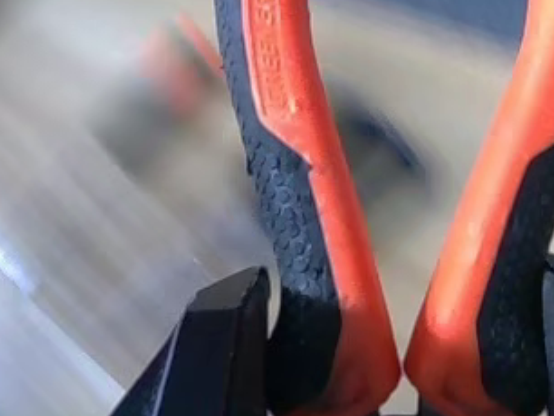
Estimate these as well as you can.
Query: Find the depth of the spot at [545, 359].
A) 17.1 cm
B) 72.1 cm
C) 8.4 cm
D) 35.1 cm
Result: C) 8.4 cm
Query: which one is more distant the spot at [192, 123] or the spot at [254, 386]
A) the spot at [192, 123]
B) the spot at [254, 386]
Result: A) the spot at [192, 123]
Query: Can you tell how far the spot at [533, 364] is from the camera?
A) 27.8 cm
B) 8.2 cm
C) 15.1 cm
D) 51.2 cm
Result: B) 8.2 cm
